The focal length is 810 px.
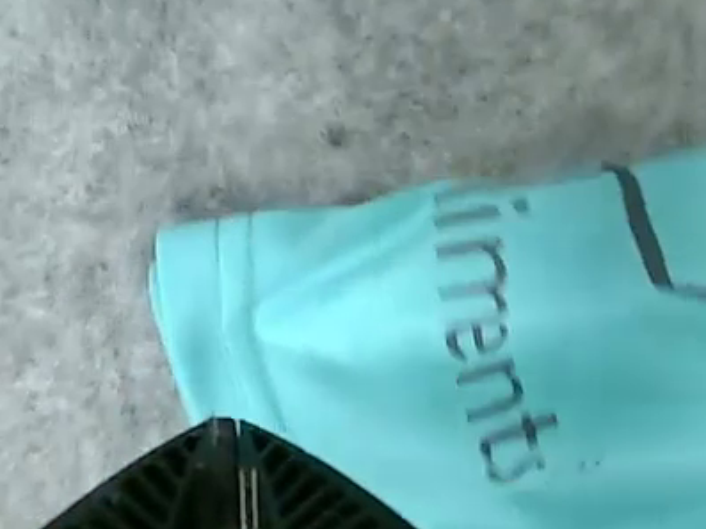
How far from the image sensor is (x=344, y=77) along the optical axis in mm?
156

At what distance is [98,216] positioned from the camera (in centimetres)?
16.1

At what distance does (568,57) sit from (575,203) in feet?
0.090

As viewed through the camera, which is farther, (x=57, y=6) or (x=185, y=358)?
(x=185, y=358)

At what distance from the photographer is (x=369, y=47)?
15.4 cm

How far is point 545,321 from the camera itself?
0.542 ft

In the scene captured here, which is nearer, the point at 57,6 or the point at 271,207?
the point at 57,6

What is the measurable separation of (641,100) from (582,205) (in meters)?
0.023

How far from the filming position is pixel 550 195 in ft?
0.535

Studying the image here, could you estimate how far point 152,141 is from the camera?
15.6cm

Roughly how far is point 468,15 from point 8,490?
0.146 metres

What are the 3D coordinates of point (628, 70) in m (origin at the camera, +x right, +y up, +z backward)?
(0.052, 0.036, -0.163)

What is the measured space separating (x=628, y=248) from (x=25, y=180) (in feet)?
0.391

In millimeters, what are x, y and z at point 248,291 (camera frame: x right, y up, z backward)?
(-21, -5, -162)

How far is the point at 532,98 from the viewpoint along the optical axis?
16.3cm

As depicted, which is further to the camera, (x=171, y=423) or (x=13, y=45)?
(x=171, y=423)

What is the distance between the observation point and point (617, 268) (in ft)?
0.540

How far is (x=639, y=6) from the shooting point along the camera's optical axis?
0.158 m

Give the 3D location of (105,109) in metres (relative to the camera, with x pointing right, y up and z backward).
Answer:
(-0.047, 0.030, -0.152)

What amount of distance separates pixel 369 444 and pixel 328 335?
27 millimetres

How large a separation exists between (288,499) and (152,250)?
0.076 meters
